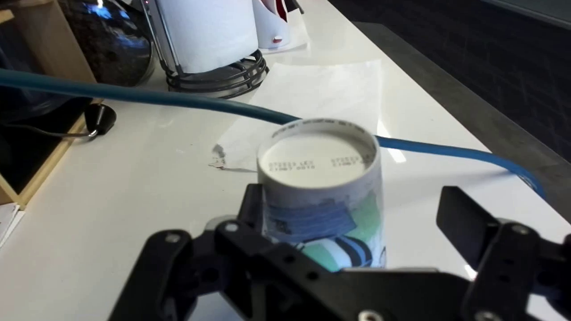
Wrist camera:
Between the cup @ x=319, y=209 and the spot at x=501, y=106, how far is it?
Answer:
95.0 inches or so.
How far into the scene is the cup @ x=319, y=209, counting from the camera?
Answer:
5.5 inches.
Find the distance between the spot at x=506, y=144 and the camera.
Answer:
It's roughly 70.9 inches from the lens.
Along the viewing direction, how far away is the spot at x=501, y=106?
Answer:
That's 82.7 inches.
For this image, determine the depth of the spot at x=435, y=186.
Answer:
About 11.6 inches.
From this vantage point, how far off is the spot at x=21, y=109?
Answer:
16.5 inches, roughly.
